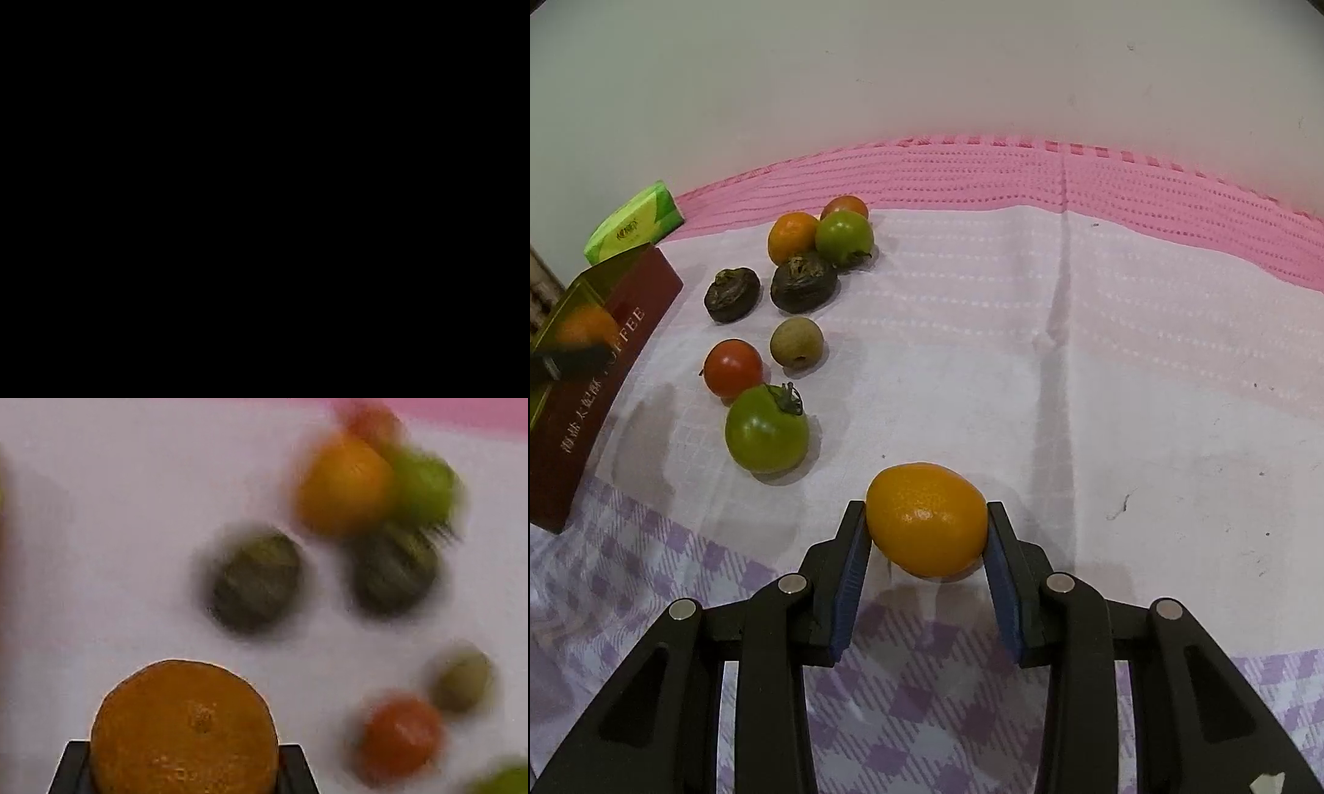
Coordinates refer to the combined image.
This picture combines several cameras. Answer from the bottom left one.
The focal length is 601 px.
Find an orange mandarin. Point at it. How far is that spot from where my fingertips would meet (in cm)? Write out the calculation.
Where the fingertips would meet: at (178, 755), depth ≈ 13.1 cm
Orange mandarin: at (184, 754), depth ≈ 10.2 cm
Forward = object depth - fingertip depth = 10.2 - 13.1 = -2.9 cm
Right of the fingertips ≈ 0.1 cm
Down from the fingertips ≈ -0.8 cm
Distance = sqrt(forward^2 + right^2 + down^2) = sqrt((-2.9)^2 + 0.1^2 + (-0.8)^2) = 3.0 cm
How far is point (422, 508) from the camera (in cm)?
22.0
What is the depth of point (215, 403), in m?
0.27
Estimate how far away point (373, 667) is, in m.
0.21
